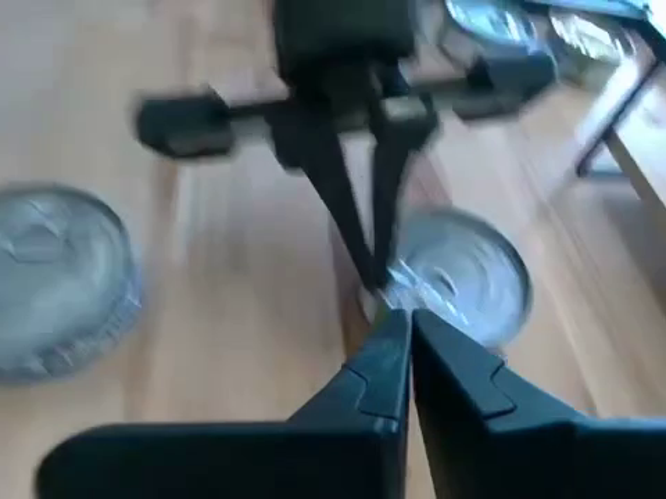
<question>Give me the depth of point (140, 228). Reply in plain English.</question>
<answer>About 25.3cm.</answer>
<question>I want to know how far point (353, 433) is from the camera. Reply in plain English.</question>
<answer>It's about 3.5cm away.</answer>
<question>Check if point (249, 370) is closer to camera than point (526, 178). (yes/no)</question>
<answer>Yes</answer>
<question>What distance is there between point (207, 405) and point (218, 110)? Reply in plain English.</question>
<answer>Estimated: 12.8cm.</answer>
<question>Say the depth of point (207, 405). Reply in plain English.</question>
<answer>Maybe 20.3cm.</answer>
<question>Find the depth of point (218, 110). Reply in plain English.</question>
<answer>Roughly 19.4cm from the viewpoint.</answer>
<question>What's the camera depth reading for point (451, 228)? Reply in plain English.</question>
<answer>The depth is 23.3cm.</answer>
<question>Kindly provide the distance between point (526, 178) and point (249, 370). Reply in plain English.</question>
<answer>I get 24.0cm.</answer>
